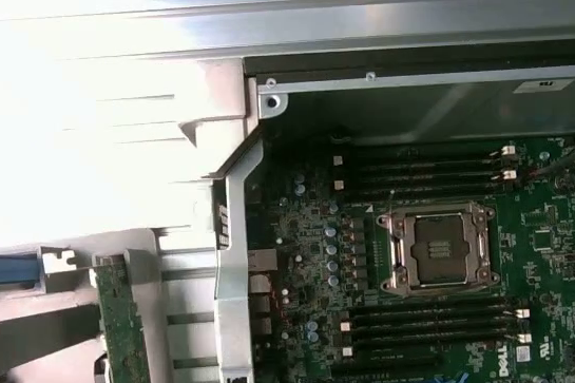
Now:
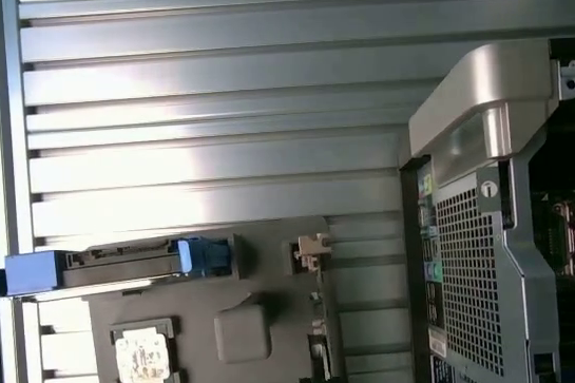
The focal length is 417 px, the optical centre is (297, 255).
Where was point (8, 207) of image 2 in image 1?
out of view
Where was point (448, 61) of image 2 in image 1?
hidden
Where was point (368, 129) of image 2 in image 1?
hidden
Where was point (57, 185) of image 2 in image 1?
out of view
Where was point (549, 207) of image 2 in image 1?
[373, 219]
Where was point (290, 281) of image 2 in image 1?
hidden
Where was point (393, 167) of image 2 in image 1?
hidden
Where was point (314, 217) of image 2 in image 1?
[141, 230]
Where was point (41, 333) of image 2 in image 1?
out of view
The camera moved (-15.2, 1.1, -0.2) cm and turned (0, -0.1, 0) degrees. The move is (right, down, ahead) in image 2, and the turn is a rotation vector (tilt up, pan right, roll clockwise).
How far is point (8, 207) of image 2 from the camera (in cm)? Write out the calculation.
Match in image 1: out of view, so can't triangulate
Depth ~ 37.3 cm
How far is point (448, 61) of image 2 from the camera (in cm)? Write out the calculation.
Match in image 1: hidden, so can't triangulate
Depth ~ 37.2 cm
